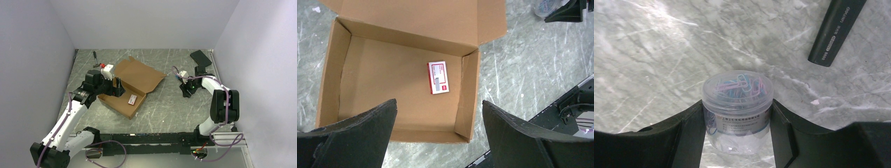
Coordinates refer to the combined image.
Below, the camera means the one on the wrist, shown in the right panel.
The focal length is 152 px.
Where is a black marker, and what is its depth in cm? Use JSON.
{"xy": [835, 30], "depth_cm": 13.5}
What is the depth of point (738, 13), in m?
0.15
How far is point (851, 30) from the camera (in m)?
0.15
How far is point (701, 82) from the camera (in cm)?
17.4
